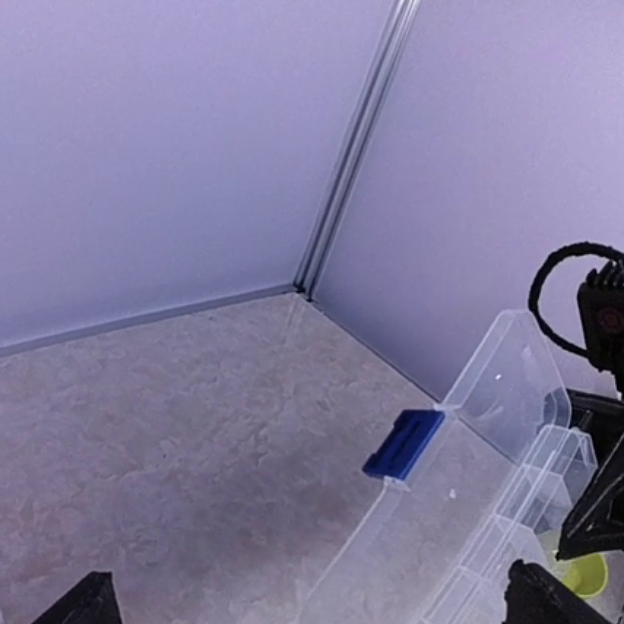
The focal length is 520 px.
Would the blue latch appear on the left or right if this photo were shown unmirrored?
right

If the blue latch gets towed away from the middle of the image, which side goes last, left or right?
left

